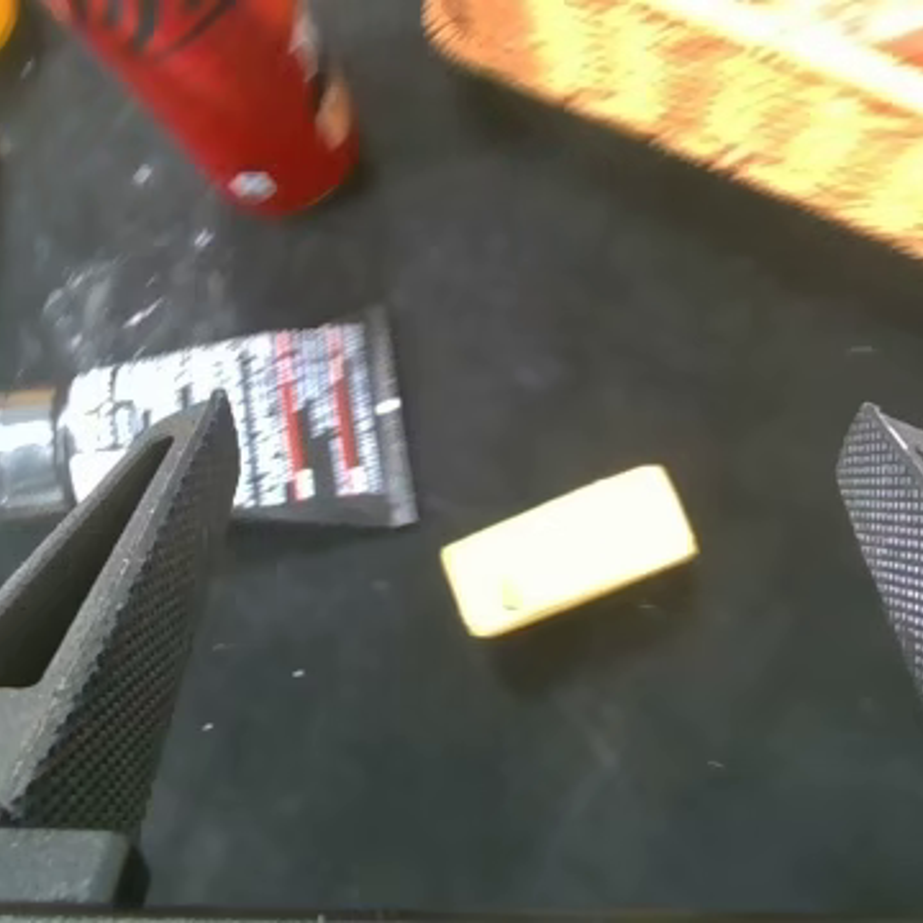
what is distance of the carton to the camera 226 mm
I'd like to know the width of the carton. 28 mm
Length of the carton? 66 mm
